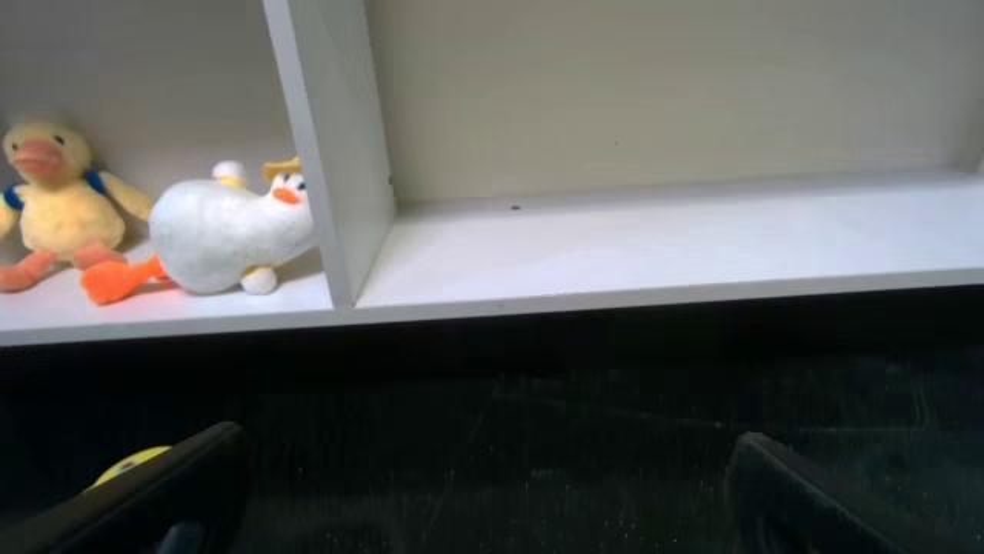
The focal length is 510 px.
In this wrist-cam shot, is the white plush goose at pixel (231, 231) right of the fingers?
No.
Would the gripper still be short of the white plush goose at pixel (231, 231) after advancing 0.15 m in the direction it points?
Yes.
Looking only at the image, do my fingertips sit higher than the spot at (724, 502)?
Yes.
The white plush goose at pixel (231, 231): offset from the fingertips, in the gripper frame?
0.166 m to the left, 0.047 m down, 0.215 m forward.
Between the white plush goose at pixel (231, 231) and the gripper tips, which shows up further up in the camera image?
The white plush goose at pixel (231, 231).
